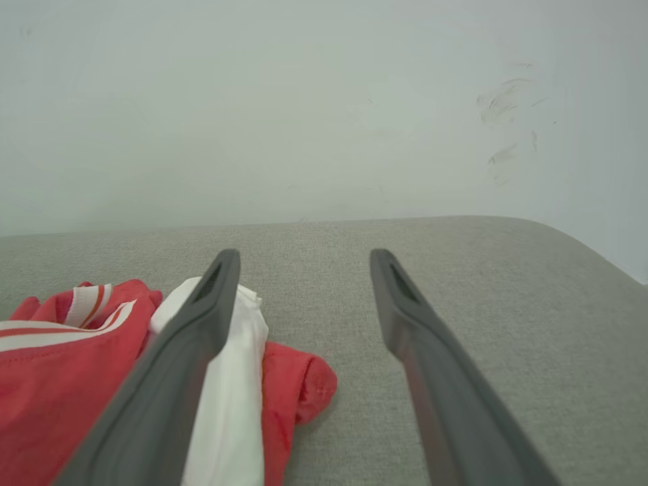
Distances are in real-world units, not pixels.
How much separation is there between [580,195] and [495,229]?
0.356 metres

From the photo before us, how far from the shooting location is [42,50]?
0.460 m

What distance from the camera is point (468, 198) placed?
0.619 meters

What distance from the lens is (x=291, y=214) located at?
615 mm

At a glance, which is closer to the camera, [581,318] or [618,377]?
[618,377]

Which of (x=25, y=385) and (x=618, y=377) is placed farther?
(x=618, y=377)

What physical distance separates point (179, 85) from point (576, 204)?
0.735 meters

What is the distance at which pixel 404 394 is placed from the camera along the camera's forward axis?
0.677 ft

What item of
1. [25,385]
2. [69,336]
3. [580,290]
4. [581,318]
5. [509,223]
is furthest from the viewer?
[509,223]

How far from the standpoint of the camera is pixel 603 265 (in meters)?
0.344

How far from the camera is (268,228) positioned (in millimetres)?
409

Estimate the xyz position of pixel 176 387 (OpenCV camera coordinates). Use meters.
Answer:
(-0.030, 0.029, 0.065)

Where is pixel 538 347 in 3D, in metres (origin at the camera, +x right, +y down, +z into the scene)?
(0.153, 0.075, 0.242)

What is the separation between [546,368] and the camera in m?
0.226

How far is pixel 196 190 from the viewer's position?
0.581 m

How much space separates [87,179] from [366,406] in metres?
0.616

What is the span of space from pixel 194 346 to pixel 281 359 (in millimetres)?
119

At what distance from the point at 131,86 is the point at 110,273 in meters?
0.345

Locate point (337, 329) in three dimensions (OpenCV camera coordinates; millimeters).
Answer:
(10, 64, 249)

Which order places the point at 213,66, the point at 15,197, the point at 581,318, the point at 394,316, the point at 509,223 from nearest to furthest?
the point at 394,316 < the point at 581,318 < the point at 509,223 < the point at 213,66 < the point at 15,197

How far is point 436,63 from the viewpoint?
50.7 cm

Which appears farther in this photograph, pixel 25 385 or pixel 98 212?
pixel 98 212

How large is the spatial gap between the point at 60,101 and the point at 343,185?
491 mm
